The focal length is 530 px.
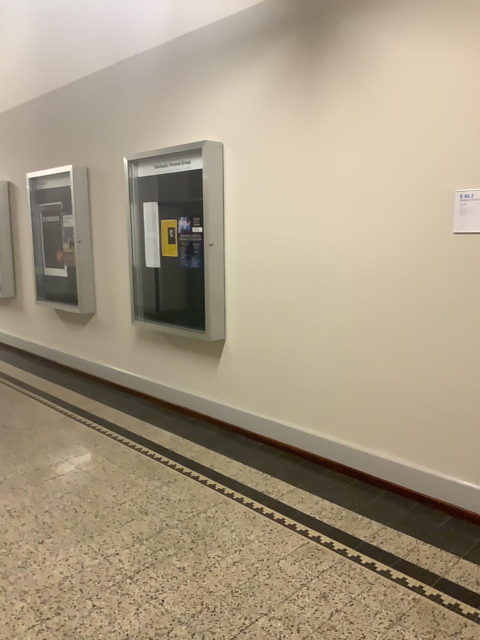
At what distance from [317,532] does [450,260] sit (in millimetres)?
1577

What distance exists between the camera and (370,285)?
3.19 m

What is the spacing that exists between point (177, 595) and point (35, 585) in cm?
65

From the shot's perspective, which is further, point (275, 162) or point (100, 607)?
point (275, 162)

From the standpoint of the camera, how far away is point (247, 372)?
4.03 metres

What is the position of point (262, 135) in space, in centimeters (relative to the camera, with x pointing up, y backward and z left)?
(122, -366, -16)

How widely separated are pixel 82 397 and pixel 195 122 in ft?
8.64

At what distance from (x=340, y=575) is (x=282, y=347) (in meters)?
1.65

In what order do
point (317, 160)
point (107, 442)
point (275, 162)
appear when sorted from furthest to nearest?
point (107, 442) → point (275, 162) → point (317, 160)

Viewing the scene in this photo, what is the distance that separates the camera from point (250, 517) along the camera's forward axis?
2.90 m

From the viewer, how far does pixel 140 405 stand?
4.78 m

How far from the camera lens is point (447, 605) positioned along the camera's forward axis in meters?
2.21

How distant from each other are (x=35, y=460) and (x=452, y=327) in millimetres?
2832

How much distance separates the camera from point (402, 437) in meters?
3.15

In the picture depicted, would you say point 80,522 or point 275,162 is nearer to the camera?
point 80,522

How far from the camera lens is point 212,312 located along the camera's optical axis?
13.3 ft

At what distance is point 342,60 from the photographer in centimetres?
314

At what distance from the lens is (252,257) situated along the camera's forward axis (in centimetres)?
386

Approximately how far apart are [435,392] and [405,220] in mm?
975

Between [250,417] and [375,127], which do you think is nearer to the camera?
[375,127]

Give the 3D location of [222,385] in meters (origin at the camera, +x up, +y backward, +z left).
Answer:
(-0.57, -4.24, 0.13)

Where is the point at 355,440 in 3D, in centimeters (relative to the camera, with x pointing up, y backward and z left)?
(-81, -340, -74)

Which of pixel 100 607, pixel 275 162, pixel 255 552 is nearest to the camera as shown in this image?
pixel 100 607
